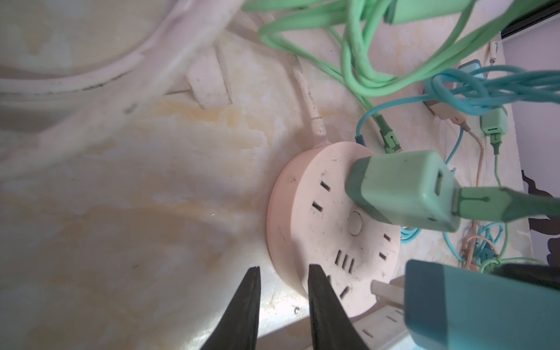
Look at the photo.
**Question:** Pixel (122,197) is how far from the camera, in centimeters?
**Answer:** 9.0

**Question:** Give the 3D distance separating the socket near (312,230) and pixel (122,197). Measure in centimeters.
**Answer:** 9.4

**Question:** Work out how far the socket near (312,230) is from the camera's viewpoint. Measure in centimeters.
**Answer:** 10.8

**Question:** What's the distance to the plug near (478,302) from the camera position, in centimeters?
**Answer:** 6.9

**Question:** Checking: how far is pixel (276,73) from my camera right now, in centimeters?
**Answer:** 14.0

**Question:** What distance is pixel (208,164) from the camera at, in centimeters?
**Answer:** 11.0

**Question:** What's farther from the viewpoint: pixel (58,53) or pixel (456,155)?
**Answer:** pixel (456,155)

